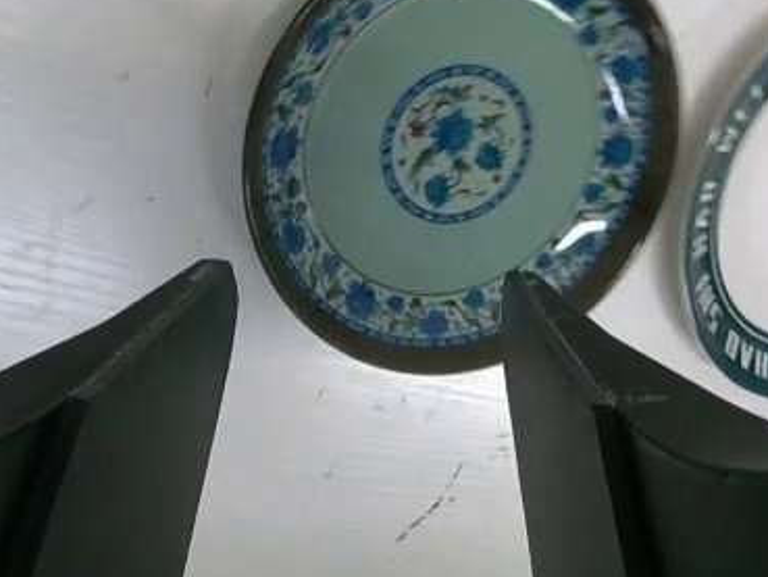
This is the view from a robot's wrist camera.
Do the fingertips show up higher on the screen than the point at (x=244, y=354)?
Yes.
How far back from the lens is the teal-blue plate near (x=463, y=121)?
~263 millimetres.
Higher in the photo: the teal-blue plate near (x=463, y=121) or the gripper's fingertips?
The teal-blue plate near (x=463, y=121).
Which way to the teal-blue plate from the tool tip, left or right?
Right.
